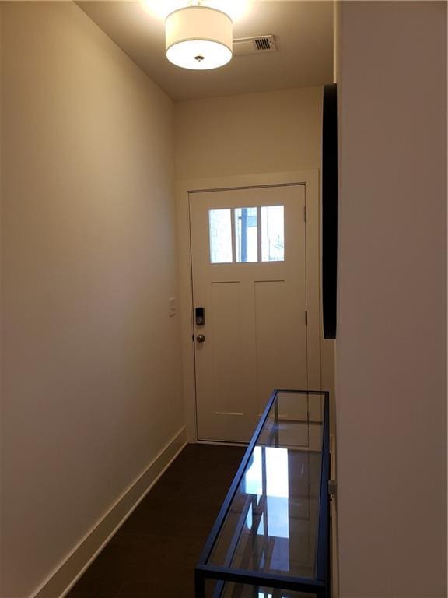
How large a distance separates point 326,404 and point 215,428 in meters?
1.70

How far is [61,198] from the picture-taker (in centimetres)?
201

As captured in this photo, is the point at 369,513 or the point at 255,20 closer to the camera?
the point at 369,513

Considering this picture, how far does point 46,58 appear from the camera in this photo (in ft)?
6.21

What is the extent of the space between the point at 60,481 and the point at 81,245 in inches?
43.3

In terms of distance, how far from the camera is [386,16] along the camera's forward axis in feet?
2.43

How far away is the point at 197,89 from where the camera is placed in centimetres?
326

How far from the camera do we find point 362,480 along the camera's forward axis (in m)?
0.82

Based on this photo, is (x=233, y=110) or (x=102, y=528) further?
(x=233, y=110)

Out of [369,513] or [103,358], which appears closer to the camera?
[369,513]

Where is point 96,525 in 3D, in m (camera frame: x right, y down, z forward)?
(-0.66, 1.16, 2.27)

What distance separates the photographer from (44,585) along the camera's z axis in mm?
1847

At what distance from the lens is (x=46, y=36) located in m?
1.89

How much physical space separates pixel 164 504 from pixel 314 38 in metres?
2.92

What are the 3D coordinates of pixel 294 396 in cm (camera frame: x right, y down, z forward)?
(37, 51, 232)

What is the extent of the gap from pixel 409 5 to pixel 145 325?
2.43 metres

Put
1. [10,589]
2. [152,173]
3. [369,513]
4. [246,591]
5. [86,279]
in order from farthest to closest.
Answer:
1. [152,173]
2. [86,279]
3. [10,589]
4. [246,591]
5. [369,513]

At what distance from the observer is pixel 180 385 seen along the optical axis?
3.59 m

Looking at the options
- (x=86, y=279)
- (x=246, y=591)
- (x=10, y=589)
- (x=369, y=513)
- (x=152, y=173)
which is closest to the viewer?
(x=369, y=513)

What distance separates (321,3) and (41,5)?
51.3 inches

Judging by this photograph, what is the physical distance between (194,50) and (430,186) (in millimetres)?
1784

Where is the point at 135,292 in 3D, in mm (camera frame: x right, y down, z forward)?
(-557, -42, 2779)

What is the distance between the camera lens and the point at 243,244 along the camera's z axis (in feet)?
11.5
